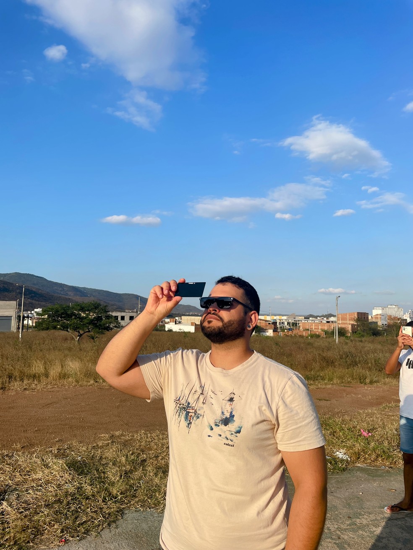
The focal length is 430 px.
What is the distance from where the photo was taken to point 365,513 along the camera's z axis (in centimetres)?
384

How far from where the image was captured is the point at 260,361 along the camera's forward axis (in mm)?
1881

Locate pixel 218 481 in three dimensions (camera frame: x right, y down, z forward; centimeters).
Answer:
(5, 81, 170)

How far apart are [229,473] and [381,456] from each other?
14.4 feet

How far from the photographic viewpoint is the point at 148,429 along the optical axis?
693cm

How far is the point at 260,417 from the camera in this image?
1.70 meters

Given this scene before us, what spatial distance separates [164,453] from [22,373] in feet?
23.8

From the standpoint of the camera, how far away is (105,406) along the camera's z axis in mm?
8773

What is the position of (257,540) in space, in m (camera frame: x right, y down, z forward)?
(0.20, 1.02, 1.66)

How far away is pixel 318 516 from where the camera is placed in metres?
1.60

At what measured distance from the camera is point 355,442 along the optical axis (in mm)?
5660

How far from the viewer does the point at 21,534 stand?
312 centimetres

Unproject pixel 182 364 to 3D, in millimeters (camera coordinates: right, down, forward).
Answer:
(-114, 422, 2051)

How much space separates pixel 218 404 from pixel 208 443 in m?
0.16

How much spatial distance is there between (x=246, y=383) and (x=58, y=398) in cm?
854

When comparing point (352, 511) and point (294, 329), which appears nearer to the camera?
point (352, 511)

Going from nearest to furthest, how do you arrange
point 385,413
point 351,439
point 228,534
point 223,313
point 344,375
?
1. point 228,534
2. point 223,313
3. point 351,439
4. point 385,413
5. point 344,375

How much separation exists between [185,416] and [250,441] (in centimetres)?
31

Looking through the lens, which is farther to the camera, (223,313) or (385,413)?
(385,413)

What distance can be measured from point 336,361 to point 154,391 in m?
14.8

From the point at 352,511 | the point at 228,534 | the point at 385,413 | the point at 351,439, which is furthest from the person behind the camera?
the point at 385,413

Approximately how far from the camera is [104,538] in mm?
3205

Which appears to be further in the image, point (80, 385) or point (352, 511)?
point (80, 385)
